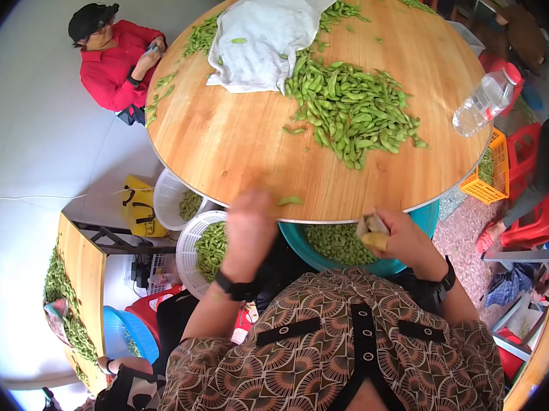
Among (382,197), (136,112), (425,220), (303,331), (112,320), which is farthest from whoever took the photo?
(136,112)

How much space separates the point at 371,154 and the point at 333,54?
0.968 feet

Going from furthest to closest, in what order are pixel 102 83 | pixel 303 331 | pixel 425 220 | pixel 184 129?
pixel 102 83 → pixel 184 129 → pixel 425 220 → pixel 303 331

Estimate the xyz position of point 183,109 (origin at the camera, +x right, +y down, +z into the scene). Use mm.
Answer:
(-247, -262, 493)

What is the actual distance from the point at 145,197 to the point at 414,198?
50.39 inches

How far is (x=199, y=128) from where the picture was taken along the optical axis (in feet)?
1.514

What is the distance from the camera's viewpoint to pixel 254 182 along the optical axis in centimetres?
39.3

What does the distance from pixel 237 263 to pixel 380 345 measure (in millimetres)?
239

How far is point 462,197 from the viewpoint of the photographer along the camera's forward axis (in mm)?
901

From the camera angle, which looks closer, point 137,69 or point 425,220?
point 425,220

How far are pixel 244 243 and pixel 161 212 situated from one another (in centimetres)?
100.4

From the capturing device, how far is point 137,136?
3.511ft

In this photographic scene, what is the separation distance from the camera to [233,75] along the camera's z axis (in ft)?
1.490

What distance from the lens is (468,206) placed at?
885 millimetres

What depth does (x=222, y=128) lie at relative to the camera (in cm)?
43.8

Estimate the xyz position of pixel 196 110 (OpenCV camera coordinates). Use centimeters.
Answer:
(-19.9, -24.3, 47.6)

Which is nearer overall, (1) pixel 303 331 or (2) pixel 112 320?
(1) pixel 303 331

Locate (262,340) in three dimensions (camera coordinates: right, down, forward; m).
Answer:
(-0.013, 0.161, 0.214)

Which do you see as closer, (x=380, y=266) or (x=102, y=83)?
(x=380, y=266)

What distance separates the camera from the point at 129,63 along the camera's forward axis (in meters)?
0.606

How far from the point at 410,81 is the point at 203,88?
0.530 meters

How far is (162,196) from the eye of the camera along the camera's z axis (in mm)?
1143

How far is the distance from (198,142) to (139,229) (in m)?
0.840
